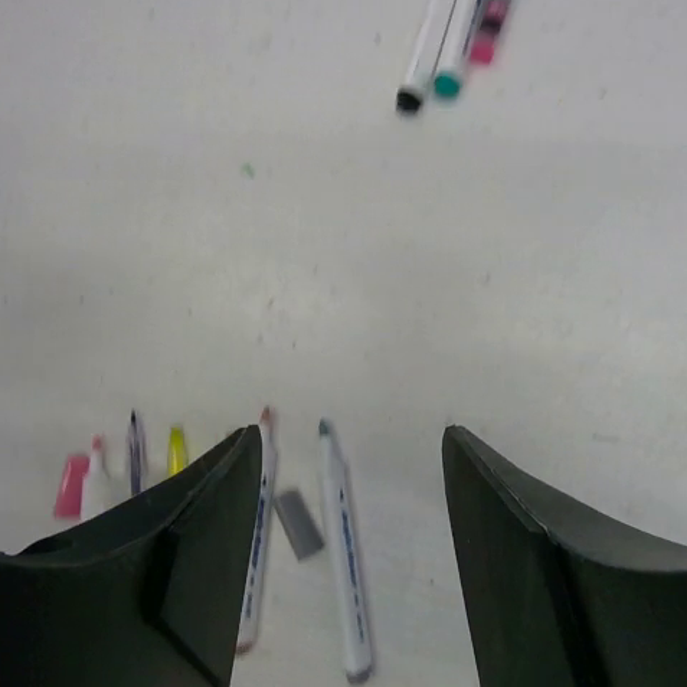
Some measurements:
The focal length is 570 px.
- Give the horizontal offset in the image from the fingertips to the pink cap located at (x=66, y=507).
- left by 147 millimetres
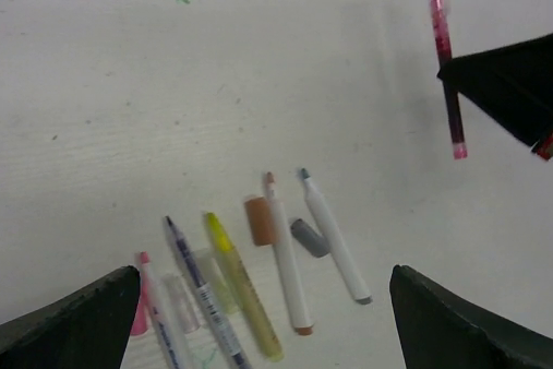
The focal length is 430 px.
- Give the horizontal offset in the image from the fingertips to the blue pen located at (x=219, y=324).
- left by 37 millimetres
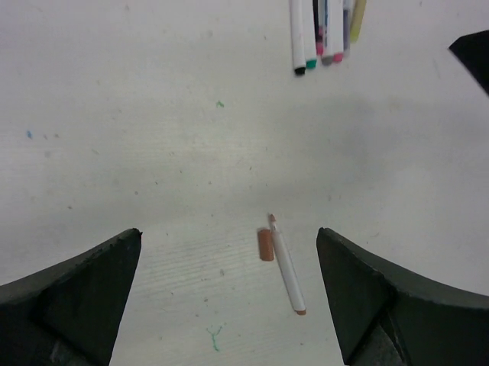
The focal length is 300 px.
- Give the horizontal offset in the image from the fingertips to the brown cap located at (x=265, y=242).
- right by 25 millimetres
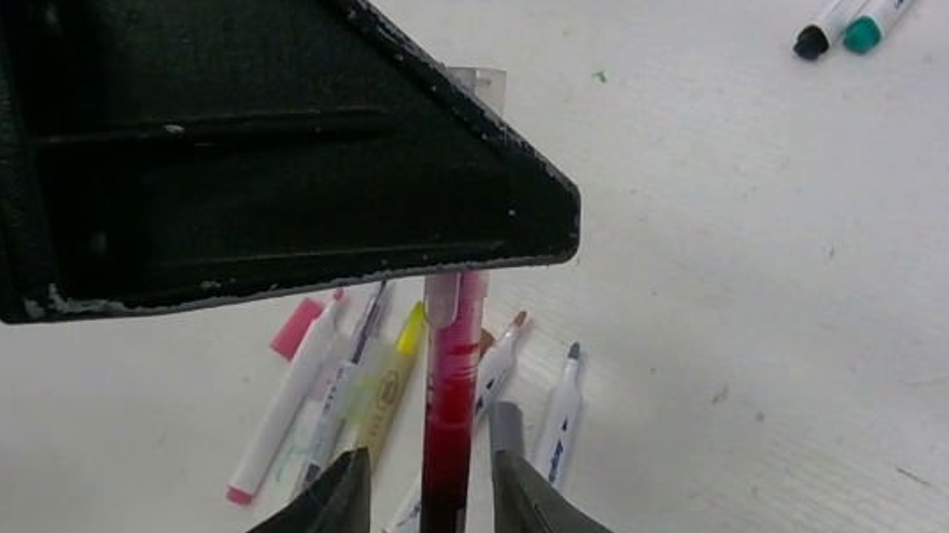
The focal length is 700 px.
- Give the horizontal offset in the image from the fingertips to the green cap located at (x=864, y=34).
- right by 166 millimetres
